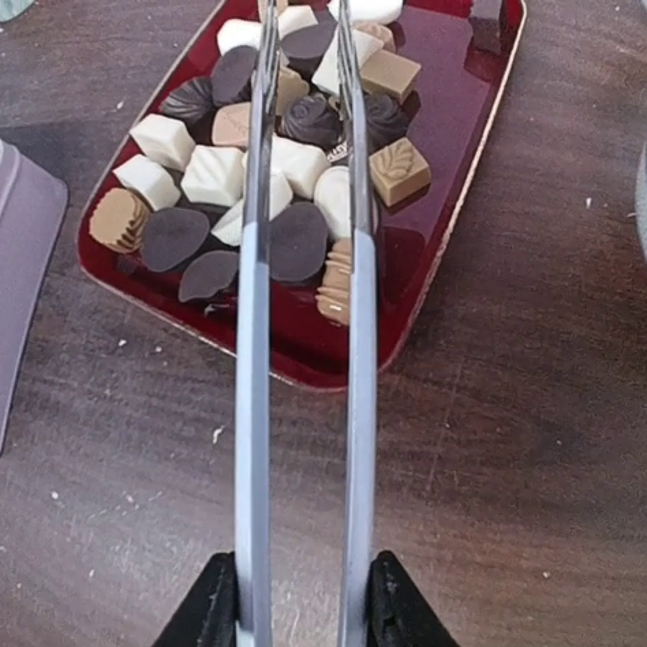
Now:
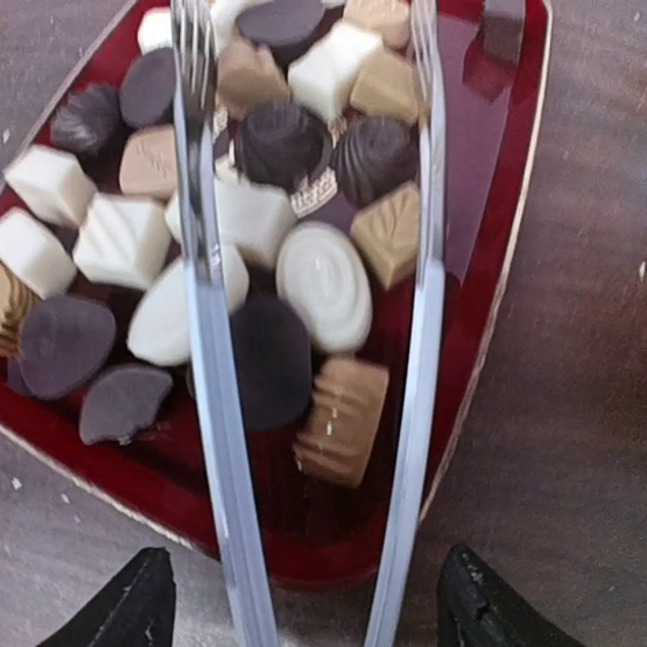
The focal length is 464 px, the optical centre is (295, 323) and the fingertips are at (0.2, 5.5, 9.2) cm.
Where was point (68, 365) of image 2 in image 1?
[175, 251]
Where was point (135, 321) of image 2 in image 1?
[223, 224]
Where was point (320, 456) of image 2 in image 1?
[332, 302]
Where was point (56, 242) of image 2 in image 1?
[168, 175]
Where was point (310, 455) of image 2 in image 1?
[326, 301]
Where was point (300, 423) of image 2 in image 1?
[319, 281]
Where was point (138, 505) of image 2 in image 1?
[217, 338]
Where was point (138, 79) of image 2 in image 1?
[223, 71]
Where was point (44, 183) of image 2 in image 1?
[160, 137]
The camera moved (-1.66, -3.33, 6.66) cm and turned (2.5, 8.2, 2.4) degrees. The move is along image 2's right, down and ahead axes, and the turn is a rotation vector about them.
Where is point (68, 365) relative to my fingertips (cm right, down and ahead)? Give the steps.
Same point in image 1: (175, 251)
Lens distortion: too large to triangulate
Depth by eye ~ 12.0 cm
Right of the camera ~ -6.4 cm
Down from the camera ~ 1.2 cm
From the fingertips = (right, down, depth) - fingertips = (-6.4, 1.2, 12.0) - (0.2, 5.5, 9.2) = (-6.6, -4.3, 2.8) cm
If I closed now, would that point be between the fingertips? no
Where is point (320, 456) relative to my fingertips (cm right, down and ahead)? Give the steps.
Same point in image 1: (332, 302)
Lens distortion: small
With the camera's turn undone = (332, 302) rotated by (-2.5, -8.2, -2.4) degrees = (265, 322)
Disparity in y = 322 - 456 = -134 px
Pixels from centre = 322 - 323 = -1 px
Depth = (focal length * move down - pixels from centre * move ahead) / disparity = (464 * (-3.33) - (-1) * 6.66) / (-134) = (-1545.12 - (-6.66)) / (-134) = -1538.46 / (-134) = 11.5 cm
Right of the camera = (x - centre x) * depth / focal length = (320 - 295) * 11.5 / 464 = 0.6 cm
Down from the camera = (y - centre y) * depth / focal length = (456 - 323) * 11.5 / 464 = 3.3 cm
From the fingertips = (right, down, depth) - fingertips = (0.6, 3.3, 11.5) - (0.2, 5.5, 9.2) = (0.4, -2.2, 2.3) cm
If I closed now, would that point be between the fingertips? no
